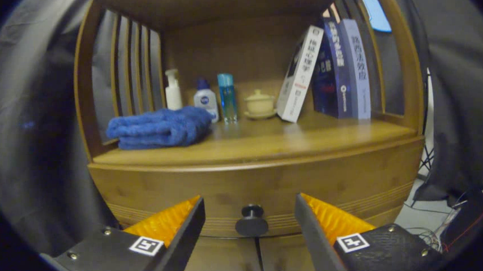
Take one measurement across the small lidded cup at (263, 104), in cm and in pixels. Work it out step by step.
Physical span ≈ 6.9 cm
Opposite edges: (246, 104), (274, 104)
Span in the image = 274 − 246 = 28 px
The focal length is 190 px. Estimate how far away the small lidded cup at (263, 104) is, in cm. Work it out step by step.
Depth = focal length × physical span ÷ span in the image = 190 × 6.9 ÷ 28 = 46.8 cm
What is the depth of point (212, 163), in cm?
21.3
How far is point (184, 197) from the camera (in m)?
0.217
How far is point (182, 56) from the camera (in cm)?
52.3
